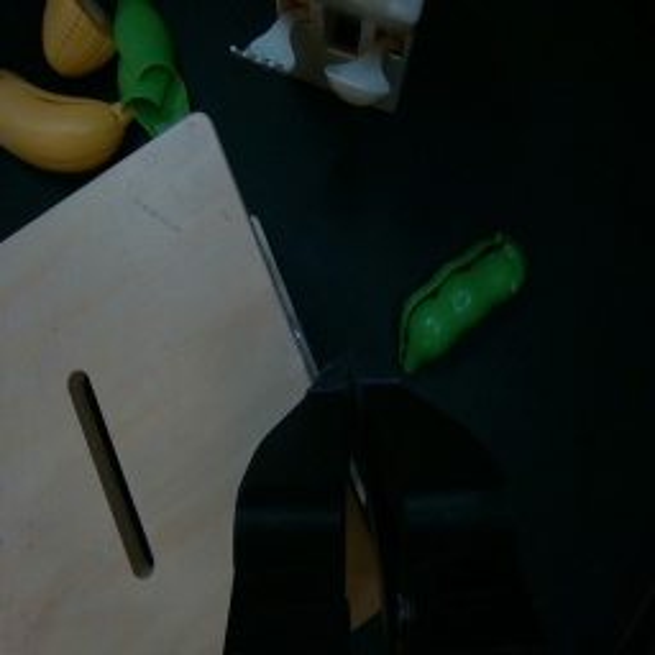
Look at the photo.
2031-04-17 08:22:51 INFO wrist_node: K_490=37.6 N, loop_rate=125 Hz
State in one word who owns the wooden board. Unknown
Now determine: the spot at (182, 541) or the point at (464, 300), which is farther from the camera? the point at (464, 300)
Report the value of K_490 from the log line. 37.6 N
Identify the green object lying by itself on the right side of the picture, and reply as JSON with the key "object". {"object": "toy pea pod"}
What's the as-the-crow-flies distance from the banana at (57, 116) to the spot at (405, 118)? 19.7 centimeters
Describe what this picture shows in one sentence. A dark gripper reaches over a black surface holding a pale wooden board with a slot, a green toy pea pod, some yellow and green toy food at the upper left, and a whitish object with rounded parts at the top.
please estimate depth for the banana at (57, 116) 22.3 centimeters
